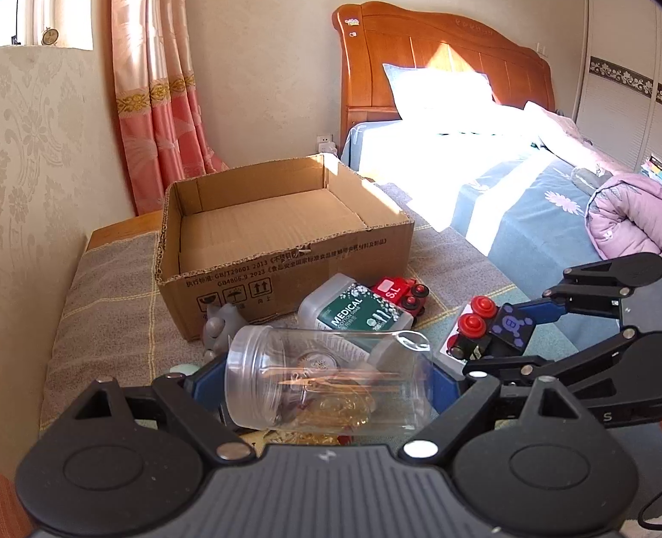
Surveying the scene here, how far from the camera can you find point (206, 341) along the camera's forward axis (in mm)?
249

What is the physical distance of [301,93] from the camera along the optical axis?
1.38 meters

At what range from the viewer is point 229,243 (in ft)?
1.26

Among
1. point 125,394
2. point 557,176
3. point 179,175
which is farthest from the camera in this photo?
point 557,176

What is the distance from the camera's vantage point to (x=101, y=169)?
573 millimetres

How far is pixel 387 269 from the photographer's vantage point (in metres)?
0.34

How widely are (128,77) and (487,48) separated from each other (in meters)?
1.89

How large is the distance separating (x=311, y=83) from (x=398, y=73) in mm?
422

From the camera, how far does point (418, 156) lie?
1.04 m

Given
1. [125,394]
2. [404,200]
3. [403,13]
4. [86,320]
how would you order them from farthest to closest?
1. [403,13]
2. [404,200]
3. [86,320]
4. [125,394]

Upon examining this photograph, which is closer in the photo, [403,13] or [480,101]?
[403,13]

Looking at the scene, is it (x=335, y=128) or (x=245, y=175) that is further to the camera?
(x=335, y=128)

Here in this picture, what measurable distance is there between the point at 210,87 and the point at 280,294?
1.31m

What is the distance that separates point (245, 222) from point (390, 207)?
206mm

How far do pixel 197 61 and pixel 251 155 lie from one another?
0.55 m

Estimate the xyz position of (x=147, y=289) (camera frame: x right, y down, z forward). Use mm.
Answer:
(-223, 23, 342)

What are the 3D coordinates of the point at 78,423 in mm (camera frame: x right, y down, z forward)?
(-62, 37, 53)

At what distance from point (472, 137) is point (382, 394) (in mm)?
1522

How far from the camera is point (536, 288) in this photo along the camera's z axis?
2.134ft

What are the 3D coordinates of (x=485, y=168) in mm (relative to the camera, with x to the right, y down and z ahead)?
(540, -355, 988)

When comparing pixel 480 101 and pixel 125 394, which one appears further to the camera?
pixel 480 101

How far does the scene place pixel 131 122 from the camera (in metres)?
0.69

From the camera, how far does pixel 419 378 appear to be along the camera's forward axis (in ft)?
0.39
